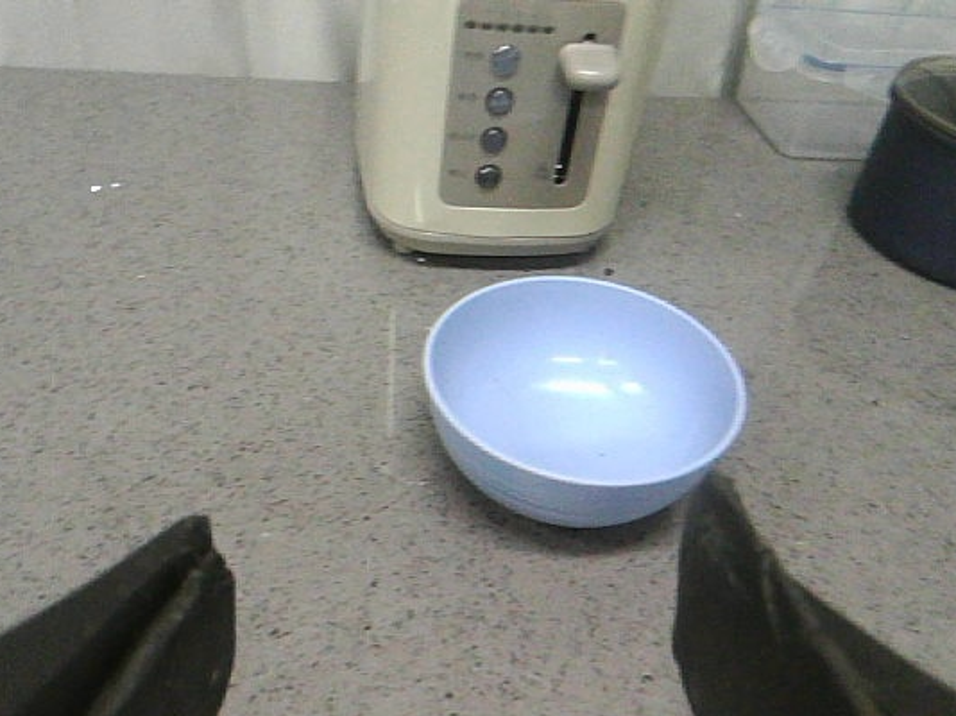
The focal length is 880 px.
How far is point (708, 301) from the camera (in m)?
0.510
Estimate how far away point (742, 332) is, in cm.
49.0
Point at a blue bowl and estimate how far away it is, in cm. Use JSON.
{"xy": [588, 401], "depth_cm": 41.3}
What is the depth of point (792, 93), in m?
0.645
